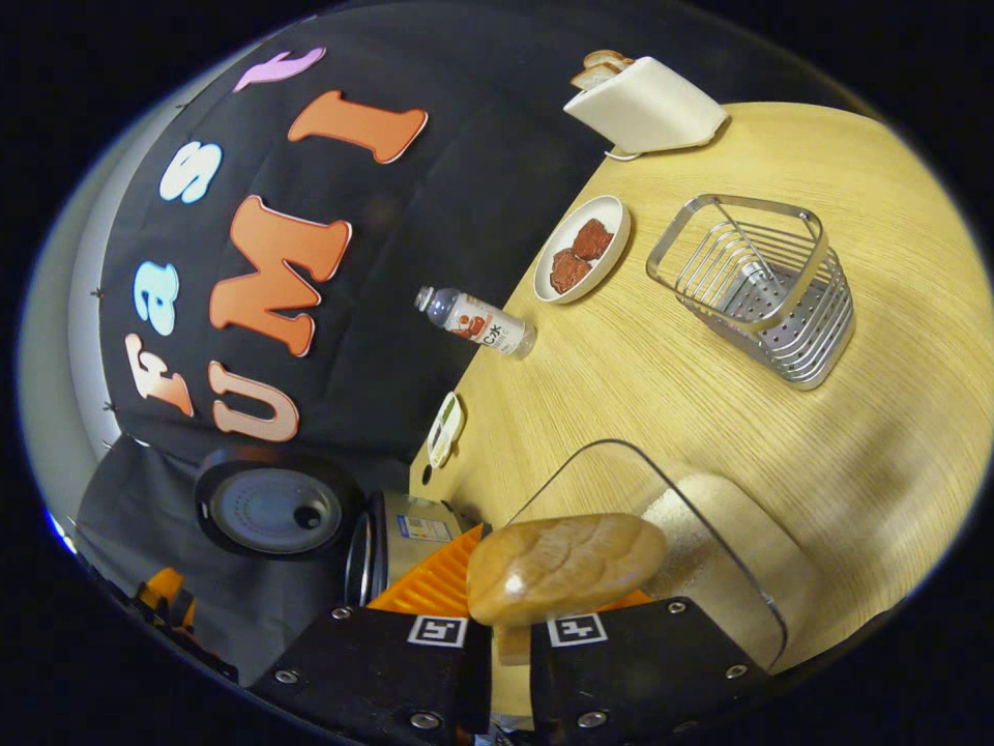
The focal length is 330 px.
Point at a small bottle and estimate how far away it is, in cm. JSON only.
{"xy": [457, 312], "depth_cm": 44.5}
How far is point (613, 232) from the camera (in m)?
0.414
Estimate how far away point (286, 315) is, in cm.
63.9
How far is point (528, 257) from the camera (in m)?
0.668
